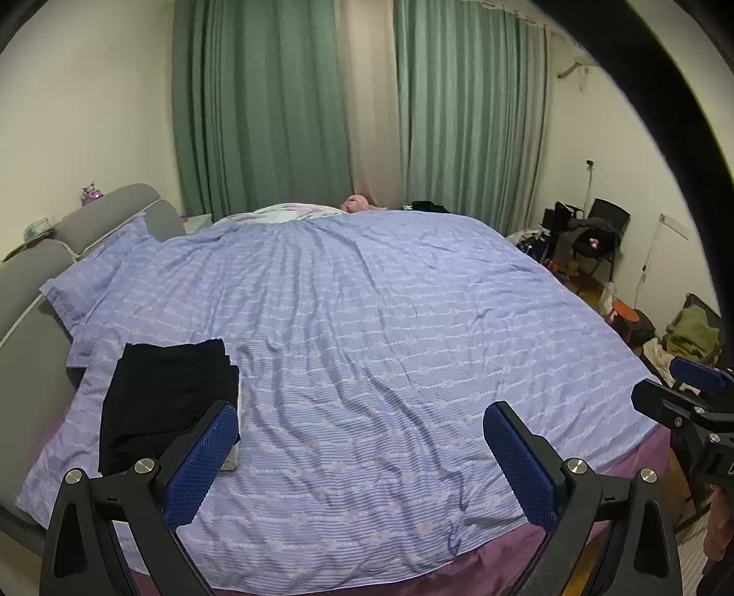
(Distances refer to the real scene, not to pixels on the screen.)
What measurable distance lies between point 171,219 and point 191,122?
941 millimetres

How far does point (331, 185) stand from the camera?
2.250 meters

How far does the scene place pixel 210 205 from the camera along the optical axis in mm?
2067

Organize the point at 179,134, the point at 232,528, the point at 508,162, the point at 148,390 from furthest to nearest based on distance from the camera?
the point at 508,162 > the point at 179,134 > the point at 148,390 > the point at 232,528

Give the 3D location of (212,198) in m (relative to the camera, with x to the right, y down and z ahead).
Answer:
(-1.202, -0.805, 2.037)

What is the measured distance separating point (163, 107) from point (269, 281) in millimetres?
1925

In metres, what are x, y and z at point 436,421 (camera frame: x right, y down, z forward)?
(0.145, 0.254, 0.567)

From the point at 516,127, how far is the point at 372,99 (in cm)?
138.0

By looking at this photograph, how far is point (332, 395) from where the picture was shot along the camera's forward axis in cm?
62.4

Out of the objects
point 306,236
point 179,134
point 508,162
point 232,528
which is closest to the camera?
point 232,528

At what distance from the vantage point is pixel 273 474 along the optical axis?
463 mm

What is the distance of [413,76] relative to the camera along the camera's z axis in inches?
74.38

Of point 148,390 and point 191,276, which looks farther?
point 191,276

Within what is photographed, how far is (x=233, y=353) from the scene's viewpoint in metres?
0.699

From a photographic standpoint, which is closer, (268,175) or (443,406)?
(443,406)

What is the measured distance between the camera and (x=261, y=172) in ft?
6.726

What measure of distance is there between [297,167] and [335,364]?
1.890 metres

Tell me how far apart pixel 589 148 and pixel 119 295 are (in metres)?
3.463

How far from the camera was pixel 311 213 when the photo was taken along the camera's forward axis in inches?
71.42

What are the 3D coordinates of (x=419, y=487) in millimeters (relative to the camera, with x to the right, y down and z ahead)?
(97, 339, 454)

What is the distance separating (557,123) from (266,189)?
287.5cm

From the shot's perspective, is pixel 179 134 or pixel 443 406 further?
pixel 179 134

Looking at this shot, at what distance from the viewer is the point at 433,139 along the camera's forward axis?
7.256 ft
